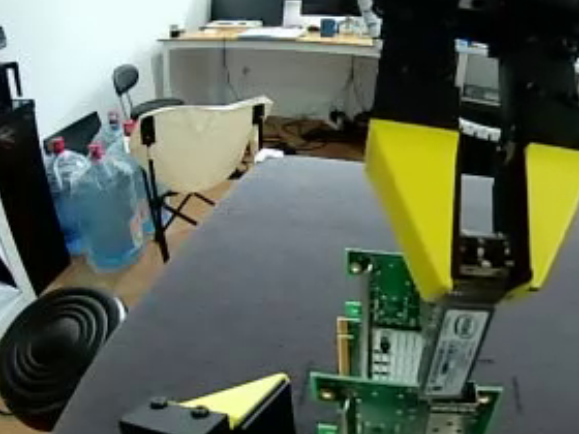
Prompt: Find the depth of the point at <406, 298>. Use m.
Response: 0.21 meters.

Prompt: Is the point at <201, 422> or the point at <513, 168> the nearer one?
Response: The point at <201, 422>.

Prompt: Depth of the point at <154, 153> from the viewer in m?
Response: 1.39 meters.

